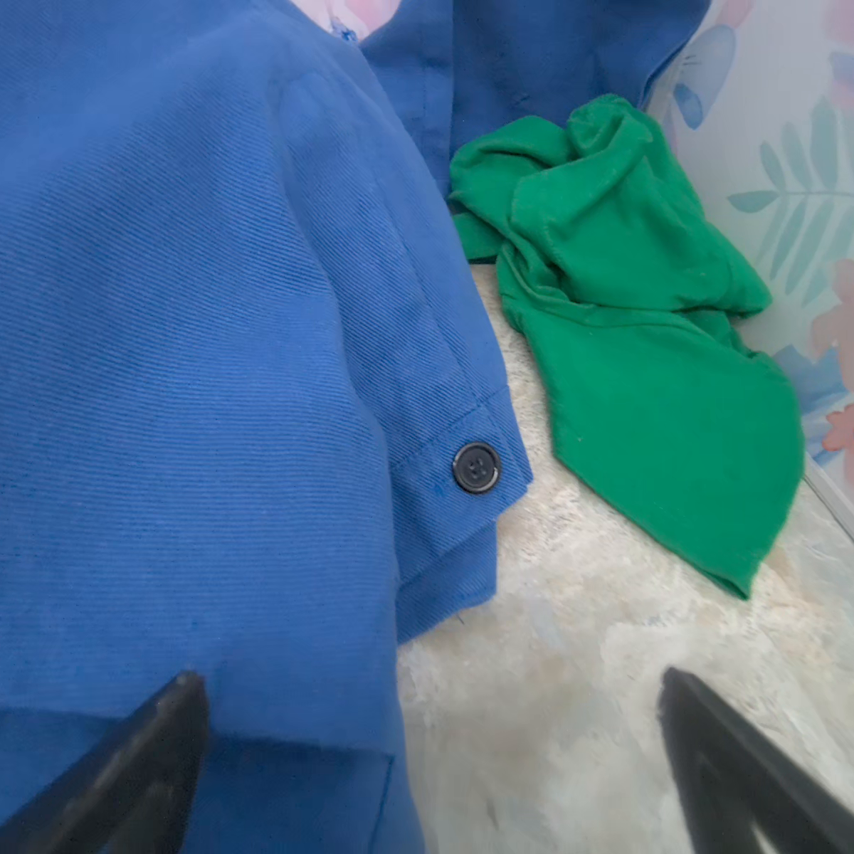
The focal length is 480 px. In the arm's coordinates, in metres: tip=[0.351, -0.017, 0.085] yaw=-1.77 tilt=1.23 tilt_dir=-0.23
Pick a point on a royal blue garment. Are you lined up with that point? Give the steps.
Royal blue garment: pixel (122, 371)
Where the gripper would land if it went straight down: (419, 775)
Gap right in the image ≈ -0.080 m
Gap up in the image ≈ 0.062 m
Image right, in the arm's axes = (cos(yaw), sin(yaw)) = (cos(-1.77), sin(-1.77)) = (-0.198, -0.980)
Image up, in the arm's axes = (-sin(yaw), cos(yaw)) = (0.980, -0.198)
Move = gap right · image right + gap up · image up = -0.080 · (-0.198, -0.980) + 0.062 · (0.980, -0.198) = (0.077, 0.066) m
New position = tip + move = (0.351, -0.017) + (0.077, 0.066) = (0.428, 0.049) m
Length of the move = √(0.077² + 0.066²) = 0.101 m
Lined up (within 0.02 m)? 0.101 ≥ 0.02, so no
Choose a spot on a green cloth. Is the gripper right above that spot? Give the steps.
Green cloth: pixel (640, 333)
Where the gripper would land if it went straight down: (419, 775)
Gap right in the image ≈ 0.120 m
Gap up in the image ≈ 0.195 m
Image right, in the arm's axes = (cos(yaw), sin(yaw)) = (cos(-1.77), sin(-1.77)) = (-0.198, -0.980)
Image up, in the arm's axes = (-sin(yaw), cos(yaw)) = (0.980, -0.198)
Move = gap right · image right + gap up · image up = 0.120 · (-0.198, -0.980) + 0.195 · (0.980, -0.198) = (0.167, -0.156) m
New position = tip + move = (0.351, -0.017) + (0.167, -0.156) = (0.518, -0.173) m
Length of the move = √(0.167² + (-0.156)²) = 0.229 m
Lined up (within 0.02 m)? 0.229 ≥ 0.02, so no
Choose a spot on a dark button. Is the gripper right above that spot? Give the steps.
Dark button: pixel (477, 467)
Where the gripper would land if it went straight down: (419, 775)
Gap right in the image ≈ 0.019 m
Gap up in the image ≈ 0.093 m
Image right, in the arm's axes = (cos(yaw), sin(yaw)) = (cos(-1.77), sin(-1.77)) = (-0.198, -0.980)
Image up, in the arm's axes = (-sin(yaw), cos(yaw)) = (0.980, -0.198)
Move = gap right · image right + gap up · image up = 0.019 · (-0.198, -0.980) + 0.093 · (0.980, -0.198) = (0.087, -0.037) m
New position = tip + move = (0.351, -0.017) + (0.087, -0.037) = (0.438, -0.054) m
Length of the move = √(0.087² + (-0.037)²) = 0.095 m
Lined up (within 0.02 m)? 0.095 ≥ 0.02, so no
